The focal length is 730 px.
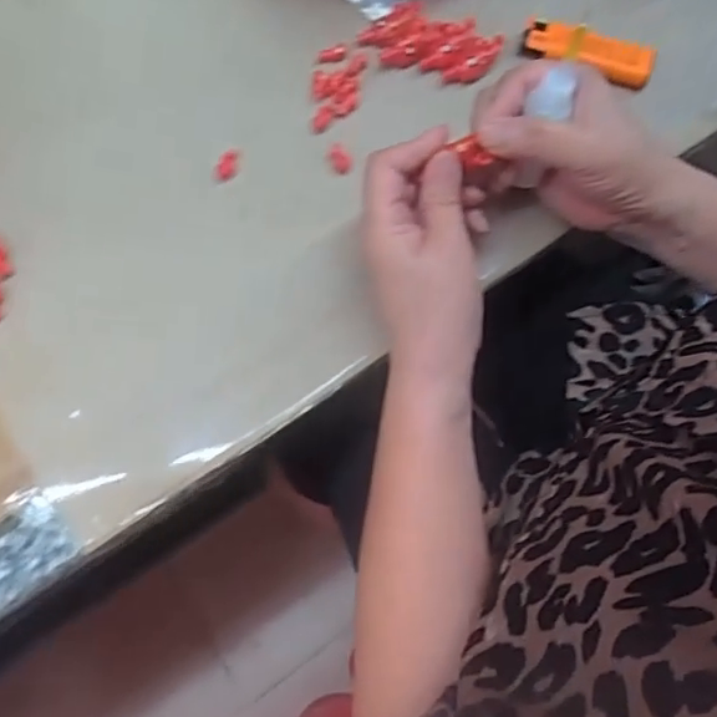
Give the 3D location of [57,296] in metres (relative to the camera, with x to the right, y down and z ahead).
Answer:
(-0.171, -0.035, 0.414)

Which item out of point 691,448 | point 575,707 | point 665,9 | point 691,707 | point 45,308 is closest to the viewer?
point 691,707

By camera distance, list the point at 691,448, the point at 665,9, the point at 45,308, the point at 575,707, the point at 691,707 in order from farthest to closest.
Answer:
1. the point at 665,9
2. the point at 45,308
3. the point at 691,448
4. the point at 575,707
5. the point at 691,707

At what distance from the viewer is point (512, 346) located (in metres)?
0.546

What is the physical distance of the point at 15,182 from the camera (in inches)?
17.06

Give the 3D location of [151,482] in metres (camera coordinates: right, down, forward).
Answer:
(-0.111, 0.066, 0.390)

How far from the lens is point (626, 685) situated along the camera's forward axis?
227 millimetres

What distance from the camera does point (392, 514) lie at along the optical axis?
1.198ft

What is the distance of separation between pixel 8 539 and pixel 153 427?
0.090 metres

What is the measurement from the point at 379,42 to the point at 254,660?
0.827m

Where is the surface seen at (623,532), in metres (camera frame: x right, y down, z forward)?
(0.103, 0.068, 0.285)

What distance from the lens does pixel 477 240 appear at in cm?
40.5

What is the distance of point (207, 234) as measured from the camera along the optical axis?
0.429 m

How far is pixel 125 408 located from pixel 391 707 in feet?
0.674

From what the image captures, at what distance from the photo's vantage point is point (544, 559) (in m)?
0.305

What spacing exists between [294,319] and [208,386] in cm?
6.1

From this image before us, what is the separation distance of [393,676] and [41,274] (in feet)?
0.949

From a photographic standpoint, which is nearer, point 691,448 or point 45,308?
point 691,448

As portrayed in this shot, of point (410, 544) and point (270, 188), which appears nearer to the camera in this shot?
point (410, 544)

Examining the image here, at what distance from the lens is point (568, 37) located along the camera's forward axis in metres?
0.454

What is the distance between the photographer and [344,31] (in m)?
0.458

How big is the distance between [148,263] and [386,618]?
24.2cm

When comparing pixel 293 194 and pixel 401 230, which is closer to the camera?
pixel 401 230
